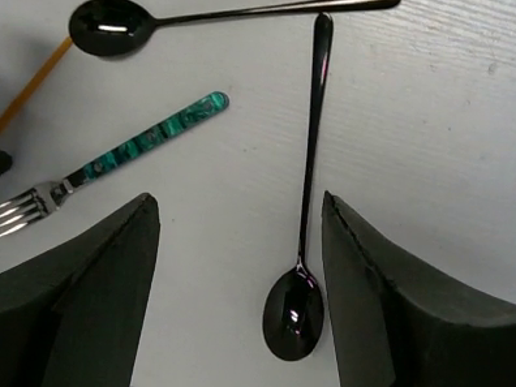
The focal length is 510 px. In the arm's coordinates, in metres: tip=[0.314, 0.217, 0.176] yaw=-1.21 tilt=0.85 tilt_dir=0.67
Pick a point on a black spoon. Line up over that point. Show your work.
Black spoon: at (293, 310)
Spot straight below the gripper: (340, 153)
Error right in the picture ≈ -0.023 m
Error up in the picture ≈ -0.094 m
Picture right, in the arm's axes = (cos(yaw), sin(yaw)) = (cos(-1.21), sin(-1.21)) = (0.353, -0.936)
Picture up, in the arm's axes = (-sin(yaw), cos(yaw)) = (0.936, 0.353)
Move = error right · picture right + error up · picture up = -0.023 · (0.353, -0.936) + (-0.094) · (0.936, 0.353) = (-0.096, -0.012) m
New position = tip + move = (0.314, 0.217) + (-0.096, -0.012) = (0.218, 0.205) m
Distance to move = √((-0.096)² + (-0.012)²) = 0.097 m
Lined up to begin with (within 0.02 m)? 0.097 ≥ 0.02, so no
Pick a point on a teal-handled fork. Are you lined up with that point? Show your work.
Teal-handled fork: at (30, 206)
Spot straight below the gripper: (340, 153)
Error right in the picture ≈ -0.231 m
Error up in the picture ≈ -0.050 m
Picture right, in the arm's axes = (cos(yaw), sin(yaw)) = (cos(-1.21), sin(-1.21)) = (0.353, -0.936)
Picture up, in the arm's axes = (-sin(yaw), cos(yaw)) = (0.936, 0.353)
Move = error right · picture right + error up · picture up = -0.231 · (0.353, -0.936) + (-0.050) · (0.936, 0.353) = (-0.128, 0.199) m
New position = tip + move = (0.314, 0.217) + (-0.128, 0.199) = (0.186, 0.416) m
Distance to move = √((-0.128)² + 0.199²) = 0.237 m
Lined up (within 0.02 m)? 0.237 ≥ 0.02, so no
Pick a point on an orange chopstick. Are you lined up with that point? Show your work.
Orange chopstick: at (18, 102)
Spot straight below the gripper: (340, 153)
Error right in the picture ≈ -0.238 m
Error up in the picture ≈ 0.028 m
Picture right, in the arm's axes = (cos(yaw), sin(yaw)) = (cos(-1.21), sin(-1.21)) = (0.353, -0.936)
Picture up, in the arm's axes = (-sin(yaw), cos(yaw)) = (0.936, 0.353)
Move = error right · picture right + error up · picture up = -0.238 · (0.353, -0.936) + 0.028 · (0.936, 0.353) = (-0.058, 0.233) m
New position = tip + move = (0.314, 0.217) + (-0.058, 0.233) = (0.256, 0.450) m
Distance to move = √((-0.058)² + 0.233²) = 0.240 m
Lined up (within 0.02 m)? 0.240 ≥ 0.02, so no
